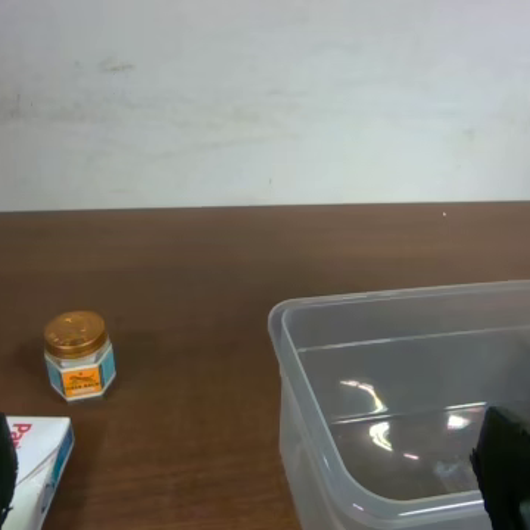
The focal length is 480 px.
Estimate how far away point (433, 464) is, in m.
0.291
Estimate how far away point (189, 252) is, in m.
0.515
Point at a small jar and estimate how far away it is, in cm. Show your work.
Pixel: (78, 355)
Opposite edges: (72, 313), (86, 398)
Span in the image = sqrt((86 - 72)^2 + (398 - 313)^2) = 86 px
True span ≈ 5.8 cm
Depth = focal length * true span / span in the image = 480 * 5.8 / 86 = 32.4 cm
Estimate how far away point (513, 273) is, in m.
0.505
